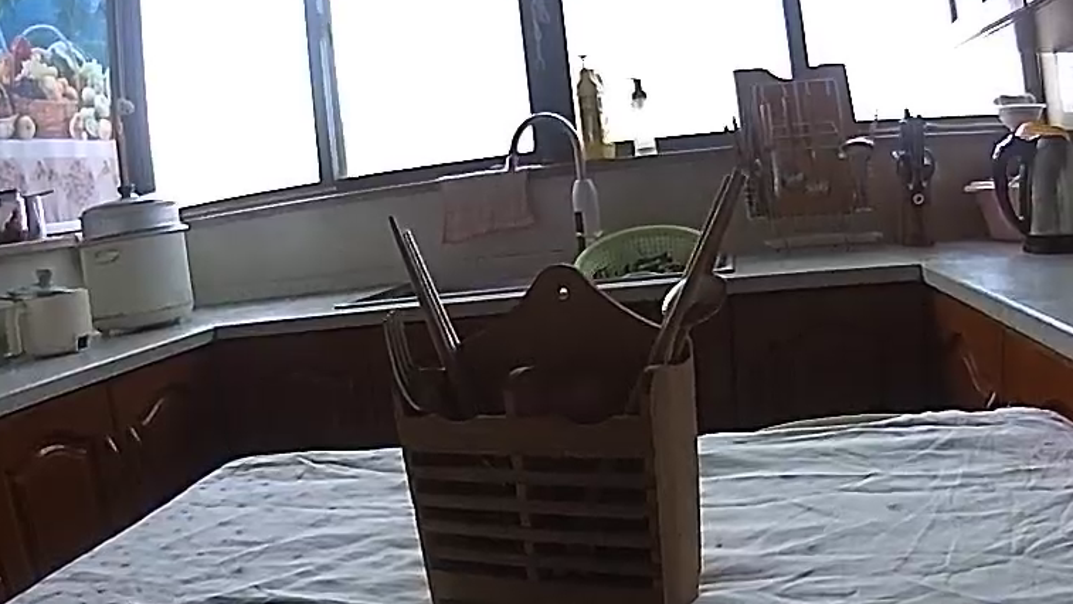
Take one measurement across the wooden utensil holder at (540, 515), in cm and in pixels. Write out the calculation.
Real size ≈ 15.6 cm
Opposite edges: (419, 536), (698, 494)
Apparent size = √((698 - 419)² + (536 - 494)²) = 282 px
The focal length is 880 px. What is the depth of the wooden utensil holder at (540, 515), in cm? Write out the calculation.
Depth = focal length · real size / apparent size = 880 · 15.6 / 282 = 48.7 cm
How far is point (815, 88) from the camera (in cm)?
188.3
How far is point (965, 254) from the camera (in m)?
1.522
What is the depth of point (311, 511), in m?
0.675
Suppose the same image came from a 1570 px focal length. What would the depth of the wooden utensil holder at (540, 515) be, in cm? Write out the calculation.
Depth = focal length · real size / apparent size = 1570 · 15.6 / 282 = 86.9 cm
